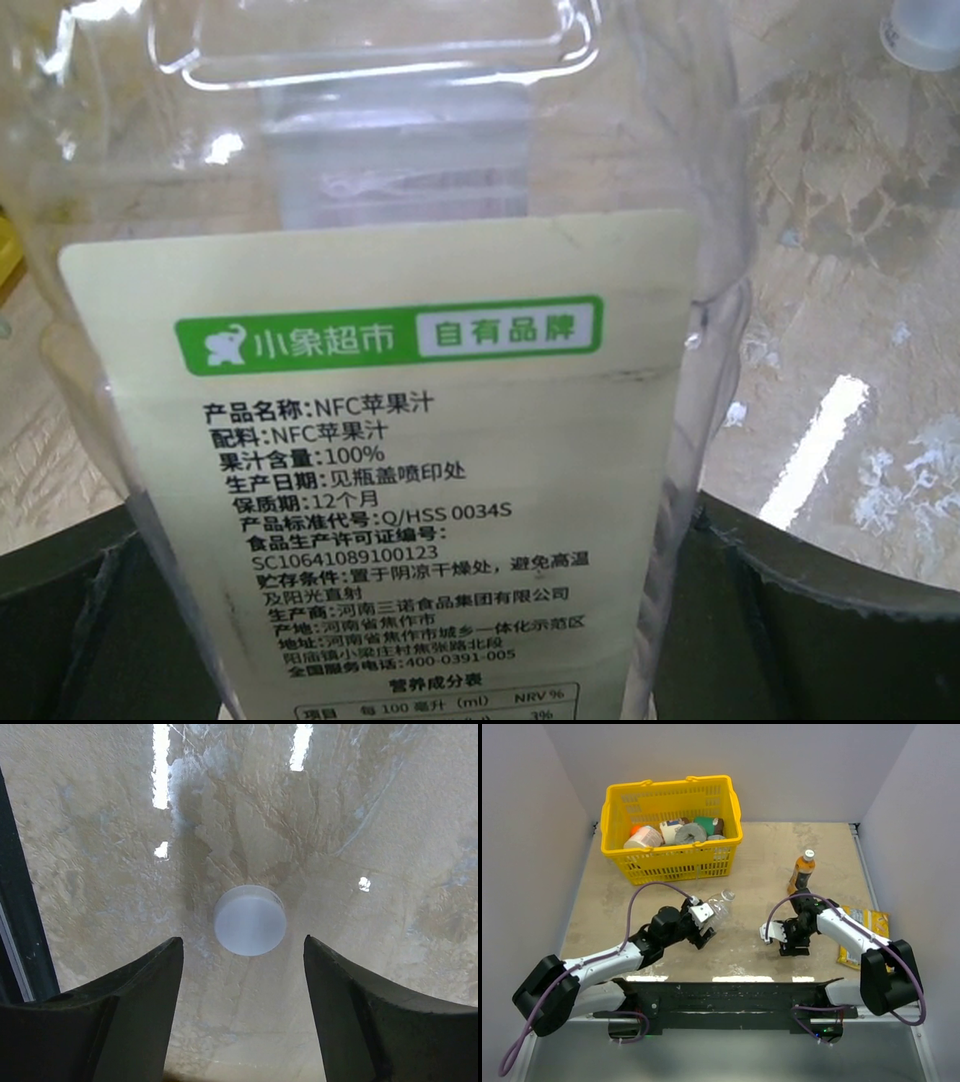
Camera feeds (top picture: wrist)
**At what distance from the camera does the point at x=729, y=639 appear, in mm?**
83 millimeters from the camera.

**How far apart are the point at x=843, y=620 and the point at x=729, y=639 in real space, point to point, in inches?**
approx 1.1 inches

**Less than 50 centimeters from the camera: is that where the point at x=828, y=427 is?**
Yes.

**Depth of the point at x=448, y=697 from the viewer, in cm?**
It's roughly 8.2 centimeters from the lens.

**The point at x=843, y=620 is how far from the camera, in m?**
0.058 meters, roughly.

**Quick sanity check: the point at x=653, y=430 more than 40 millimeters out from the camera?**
Yes.

